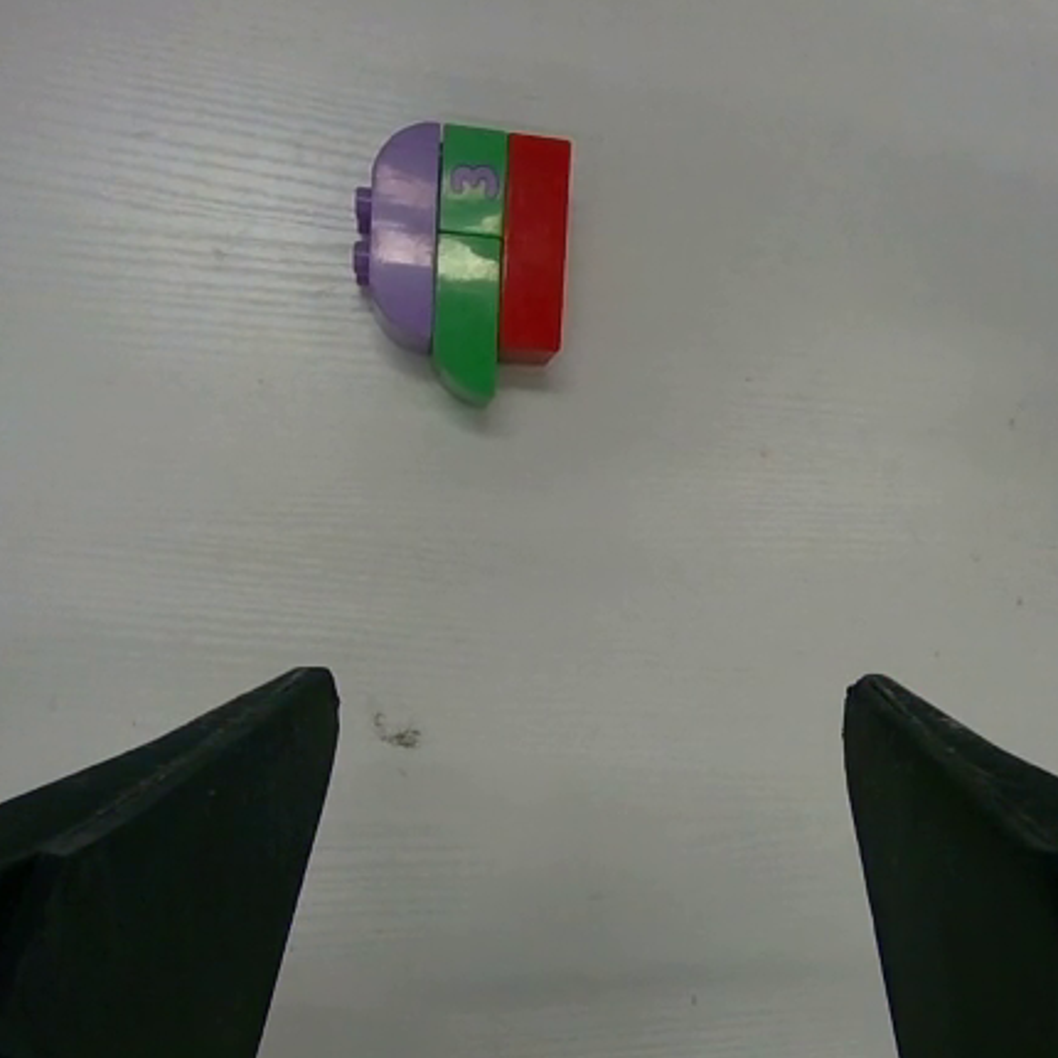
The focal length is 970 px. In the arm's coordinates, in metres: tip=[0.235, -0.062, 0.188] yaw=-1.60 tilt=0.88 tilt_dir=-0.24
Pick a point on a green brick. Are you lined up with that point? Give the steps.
Green brick: pixel (471, 151)
Where the gripper would land if lowered vertically: (472, 617)
Offset right in the picture ≈ -0.004 m
Offset up in the picture ≈ 0.139 m
Picture right, in the arm's axes = (cos(yaw), sin(yaw)) = (cos(-1.60), sin(-1.60)) = (-0.029, -1.000)
Picture up, in the arm's axes = (-sin(yaw), cos(yaw)) = (1.000, -0.029)
Move = offset right * picture right + offset up * picture up = -0.004 * (-0.029, -1.000) + 0.139 * (1.000, -0.029) = (0.139, 0.000) m
Target = tip + move = (0.235, -0.062) + (0.139, 0.000) = (0.374, -0.062) m
Length of the move = sqrt(0.139^2 + 0.000^2) = 0.139 m
Lined up (within 0.02 m)? 0.139 >= 0.02, so no
